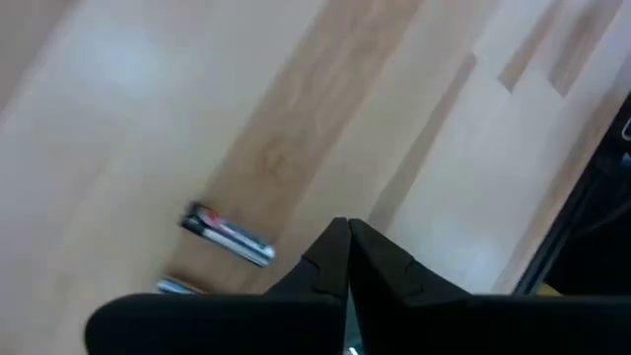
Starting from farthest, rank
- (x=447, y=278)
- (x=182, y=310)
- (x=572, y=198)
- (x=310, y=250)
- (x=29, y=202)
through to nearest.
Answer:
(x=572, y=198)
(x=447, y=278)
(x=29, y=202)
(x=310, y=250)
(x=182, y=310)

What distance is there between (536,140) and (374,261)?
0.215 metres

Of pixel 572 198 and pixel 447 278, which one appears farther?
pixel 572 198

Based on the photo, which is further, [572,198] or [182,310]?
[572,198]

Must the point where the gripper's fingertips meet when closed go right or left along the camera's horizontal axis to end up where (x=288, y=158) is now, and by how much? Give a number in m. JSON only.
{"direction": "left", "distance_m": 0.027}

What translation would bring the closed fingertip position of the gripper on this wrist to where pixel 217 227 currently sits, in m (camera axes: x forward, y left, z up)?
(0.050, 0.060, -0.004)

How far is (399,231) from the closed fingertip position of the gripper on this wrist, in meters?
0.105

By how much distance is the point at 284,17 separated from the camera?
16.3 centimetres

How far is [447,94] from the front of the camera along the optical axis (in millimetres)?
199

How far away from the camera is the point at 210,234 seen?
0.518 feet

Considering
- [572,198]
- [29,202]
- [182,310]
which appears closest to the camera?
[182,310]

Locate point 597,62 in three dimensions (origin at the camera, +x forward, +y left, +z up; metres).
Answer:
(0.232, -0.205, 0.087)

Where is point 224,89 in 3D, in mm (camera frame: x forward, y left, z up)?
(160, 47, 46)

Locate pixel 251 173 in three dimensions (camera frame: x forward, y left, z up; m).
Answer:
(0.171, 0.036, 0.004)

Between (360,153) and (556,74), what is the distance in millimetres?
158

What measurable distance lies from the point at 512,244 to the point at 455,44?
150 mm

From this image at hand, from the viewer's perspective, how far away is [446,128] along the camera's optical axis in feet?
0.666

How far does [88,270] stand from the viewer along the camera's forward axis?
0.510 feet

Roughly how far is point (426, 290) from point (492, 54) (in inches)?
7.81

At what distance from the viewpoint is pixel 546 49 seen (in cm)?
21.7

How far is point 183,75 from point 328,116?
0.077m

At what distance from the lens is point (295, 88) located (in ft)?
0.560

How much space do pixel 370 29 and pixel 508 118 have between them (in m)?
0.116

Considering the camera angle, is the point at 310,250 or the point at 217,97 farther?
the point at 217,97

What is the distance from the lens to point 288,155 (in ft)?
0.576

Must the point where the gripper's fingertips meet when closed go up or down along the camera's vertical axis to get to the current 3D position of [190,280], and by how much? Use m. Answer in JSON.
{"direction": "down", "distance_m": 0.035}

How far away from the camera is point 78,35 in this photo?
13.9cm
